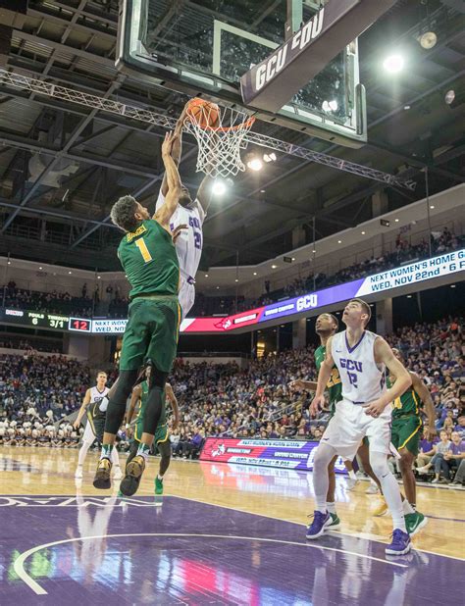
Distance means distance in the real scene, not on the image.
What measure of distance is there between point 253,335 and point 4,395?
1409 cm

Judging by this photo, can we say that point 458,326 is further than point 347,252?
No

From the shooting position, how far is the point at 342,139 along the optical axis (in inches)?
272

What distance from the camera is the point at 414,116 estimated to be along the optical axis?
17.4m

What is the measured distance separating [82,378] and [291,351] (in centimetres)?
1270

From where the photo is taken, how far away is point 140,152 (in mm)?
21219

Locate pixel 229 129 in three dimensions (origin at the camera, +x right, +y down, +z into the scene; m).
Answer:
(-0.05, -2.54, 8.56)

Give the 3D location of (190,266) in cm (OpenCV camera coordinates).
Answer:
(-37, -33, 520)

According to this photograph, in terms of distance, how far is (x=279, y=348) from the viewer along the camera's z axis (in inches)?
1275

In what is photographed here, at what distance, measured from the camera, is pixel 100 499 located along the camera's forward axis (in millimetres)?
7000

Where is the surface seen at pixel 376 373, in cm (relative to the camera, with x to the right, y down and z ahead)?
(119, 58, 482)

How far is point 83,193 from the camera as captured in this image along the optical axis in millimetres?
26141

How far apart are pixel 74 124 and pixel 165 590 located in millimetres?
18317

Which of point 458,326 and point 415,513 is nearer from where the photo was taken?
point 415,513

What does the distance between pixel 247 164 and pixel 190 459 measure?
33.1 ft

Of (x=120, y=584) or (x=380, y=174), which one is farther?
(x=380, y=174)

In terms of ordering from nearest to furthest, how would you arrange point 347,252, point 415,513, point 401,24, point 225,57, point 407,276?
point 415,513 → point 225,57 → point 401,24 → point 407,276 → point 347,252

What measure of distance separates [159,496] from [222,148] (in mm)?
5179

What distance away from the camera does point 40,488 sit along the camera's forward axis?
807 cm

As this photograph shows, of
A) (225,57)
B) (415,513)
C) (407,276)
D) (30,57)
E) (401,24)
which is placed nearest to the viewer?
(415,513)

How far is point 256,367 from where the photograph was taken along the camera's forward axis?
1184 inches

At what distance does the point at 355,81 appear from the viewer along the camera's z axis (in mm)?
6980

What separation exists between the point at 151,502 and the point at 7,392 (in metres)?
24.0
